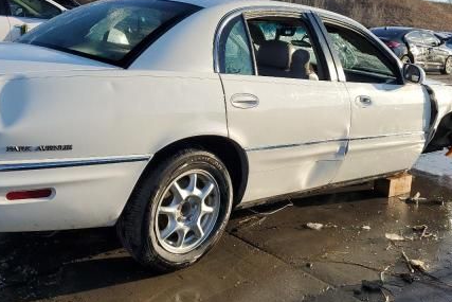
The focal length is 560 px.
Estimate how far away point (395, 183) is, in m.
5.098
